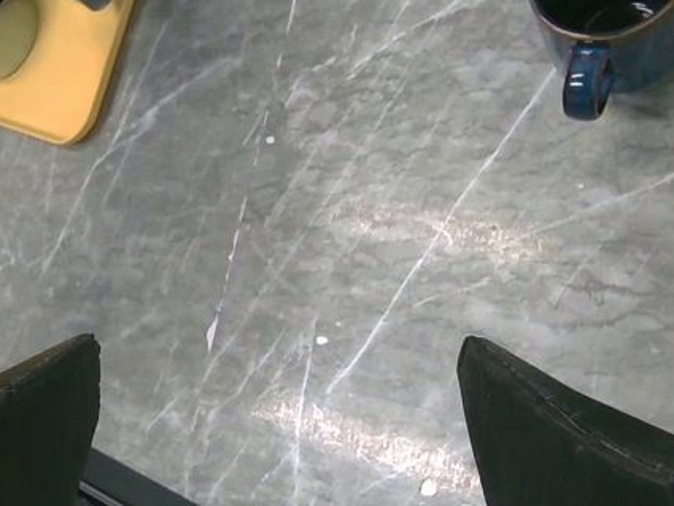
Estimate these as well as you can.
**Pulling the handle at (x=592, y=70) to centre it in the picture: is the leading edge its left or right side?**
left

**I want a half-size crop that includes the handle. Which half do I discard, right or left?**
left

